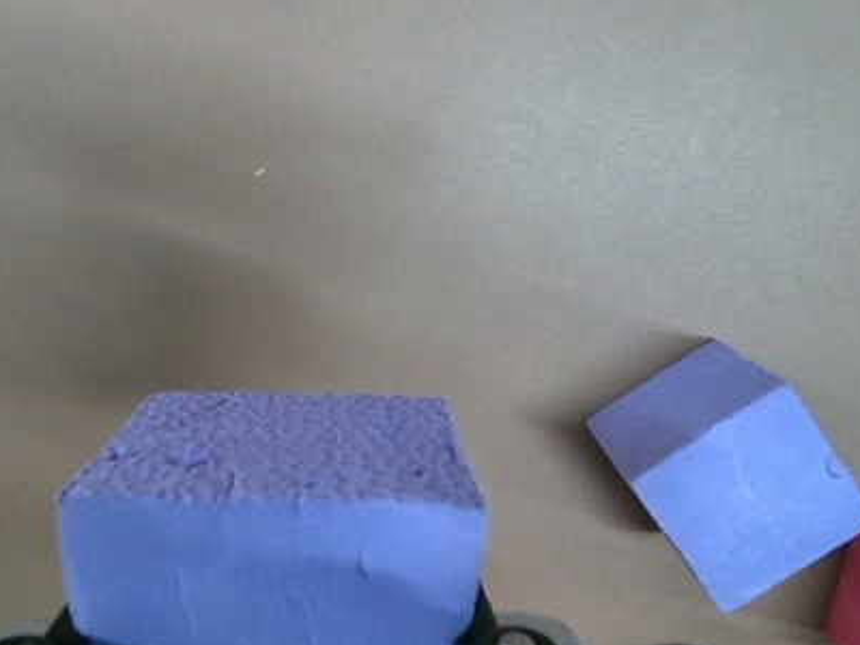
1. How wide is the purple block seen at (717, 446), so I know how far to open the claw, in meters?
0.059 meters
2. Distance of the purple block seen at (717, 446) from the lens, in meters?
0.268 meters
